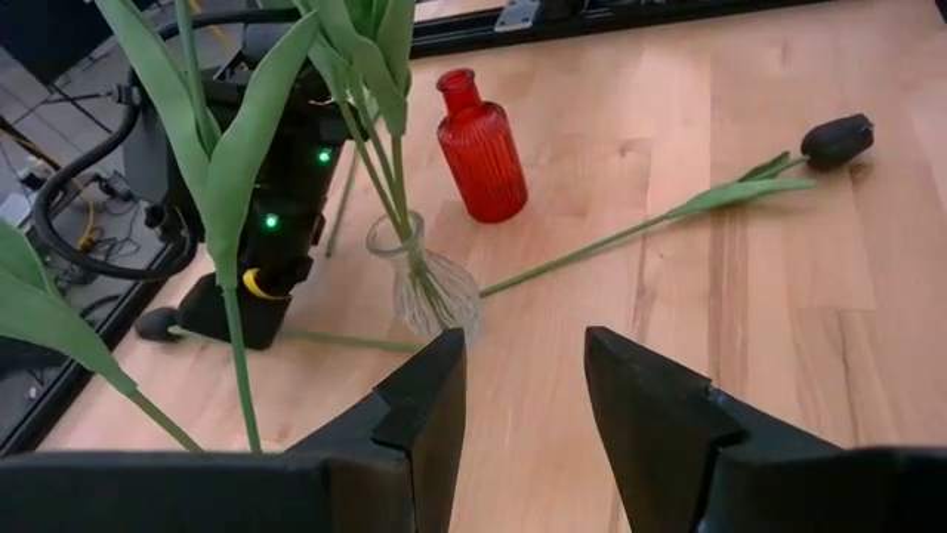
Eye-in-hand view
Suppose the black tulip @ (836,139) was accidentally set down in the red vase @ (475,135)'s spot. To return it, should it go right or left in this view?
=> right
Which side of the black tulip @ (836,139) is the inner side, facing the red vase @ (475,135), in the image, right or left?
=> left
